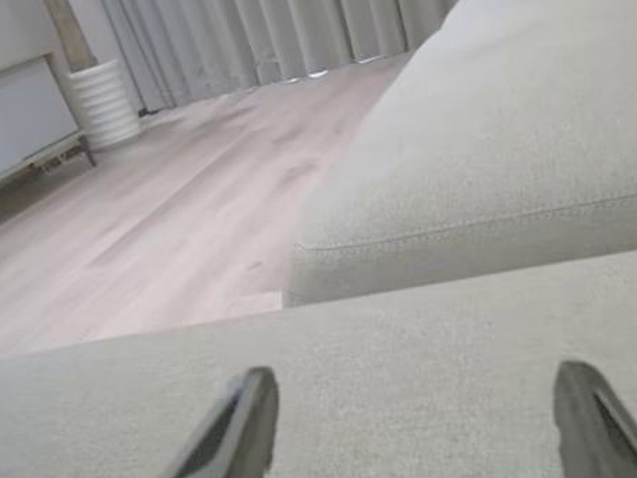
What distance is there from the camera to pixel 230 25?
3944mm

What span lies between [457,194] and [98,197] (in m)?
2.260

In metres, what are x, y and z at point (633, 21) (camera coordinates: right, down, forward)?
(0.426, -0.295, 0.926)

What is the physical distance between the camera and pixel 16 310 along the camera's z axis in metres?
1.774

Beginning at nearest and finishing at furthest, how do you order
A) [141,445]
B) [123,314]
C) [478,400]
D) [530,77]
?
[478,400], [141,445], [530,77], [123,314]

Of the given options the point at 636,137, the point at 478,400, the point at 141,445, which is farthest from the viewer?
the point at 636,137

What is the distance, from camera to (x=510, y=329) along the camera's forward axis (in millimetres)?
303

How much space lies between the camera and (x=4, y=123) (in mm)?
2809

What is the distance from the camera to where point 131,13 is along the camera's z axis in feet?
13.304

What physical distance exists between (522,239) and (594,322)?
0.259 meters

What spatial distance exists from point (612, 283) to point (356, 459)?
0.159 meters

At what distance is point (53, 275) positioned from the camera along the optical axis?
194.2 cm

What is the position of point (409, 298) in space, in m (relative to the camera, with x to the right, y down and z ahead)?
(0.051, 0.034, 0.381)

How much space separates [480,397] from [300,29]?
3769 mm

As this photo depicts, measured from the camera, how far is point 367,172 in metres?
0.678

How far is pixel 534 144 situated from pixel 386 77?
104.53 inches

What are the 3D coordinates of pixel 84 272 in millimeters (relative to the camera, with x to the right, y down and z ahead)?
(-603, 94, 1881)

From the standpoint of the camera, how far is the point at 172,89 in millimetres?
4177

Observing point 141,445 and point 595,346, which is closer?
point 595,346

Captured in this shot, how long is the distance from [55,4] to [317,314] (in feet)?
11.125

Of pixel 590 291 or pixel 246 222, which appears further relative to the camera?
pixel 246 222

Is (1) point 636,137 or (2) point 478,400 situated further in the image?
(1) point 636,137

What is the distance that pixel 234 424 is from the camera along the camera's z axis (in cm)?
9.3
